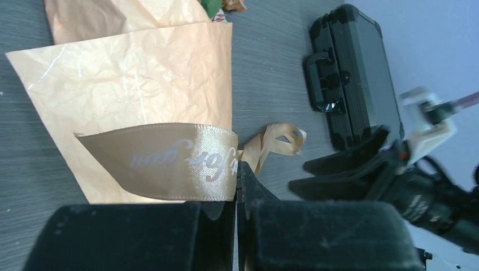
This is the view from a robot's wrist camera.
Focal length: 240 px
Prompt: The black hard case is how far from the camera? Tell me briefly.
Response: 0.537m or so.

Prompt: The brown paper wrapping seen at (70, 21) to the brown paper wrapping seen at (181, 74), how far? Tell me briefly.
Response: approx 0.118m

